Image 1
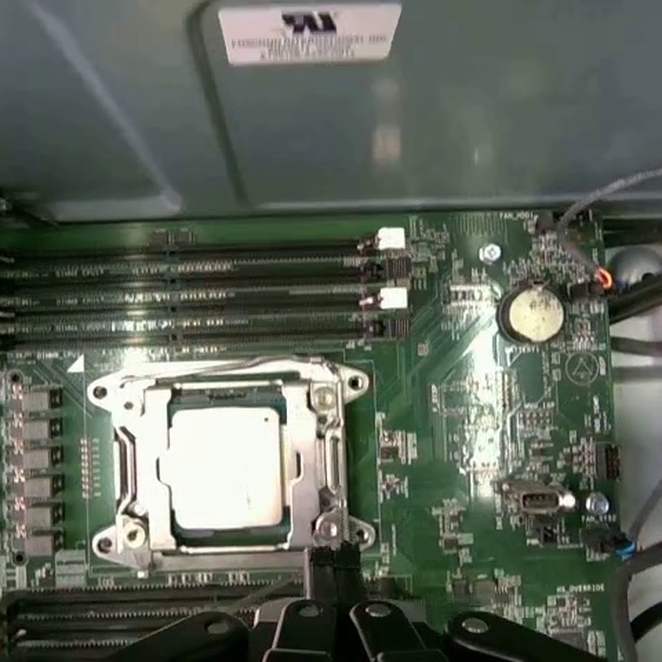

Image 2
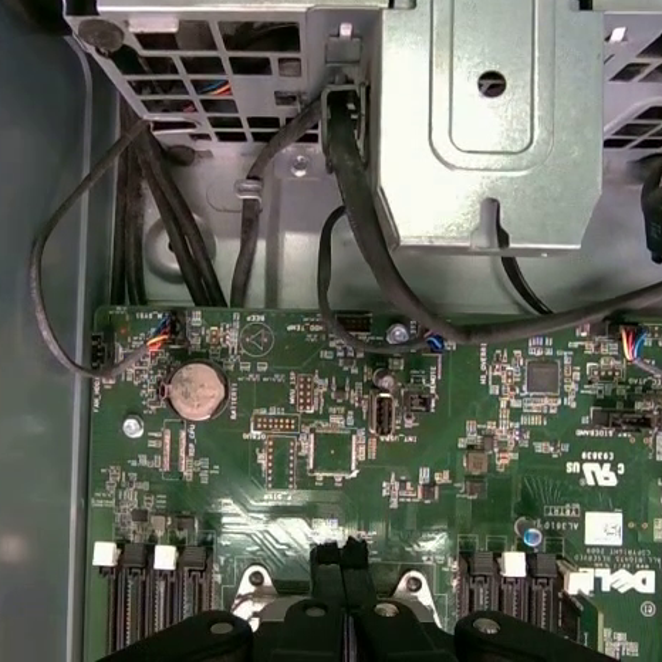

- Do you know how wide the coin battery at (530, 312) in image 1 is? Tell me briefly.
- About 2.4 centimeters, judging by the image.
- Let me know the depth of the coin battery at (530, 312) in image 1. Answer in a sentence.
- The depth is 19.7 centimeters.
